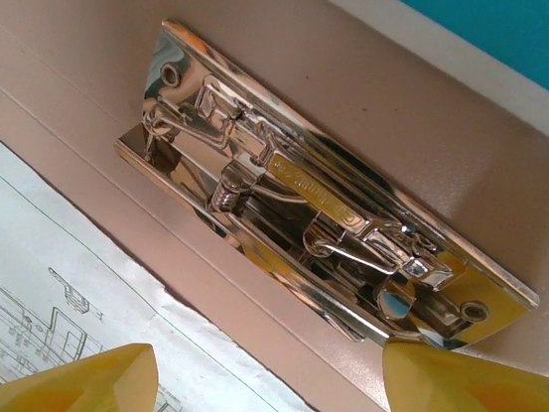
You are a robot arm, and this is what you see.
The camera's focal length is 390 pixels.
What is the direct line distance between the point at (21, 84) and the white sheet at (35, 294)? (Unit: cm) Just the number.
10
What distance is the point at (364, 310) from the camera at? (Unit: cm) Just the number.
9
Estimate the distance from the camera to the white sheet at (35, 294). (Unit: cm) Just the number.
18
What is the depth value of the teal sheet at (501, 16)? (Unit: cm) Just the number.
6
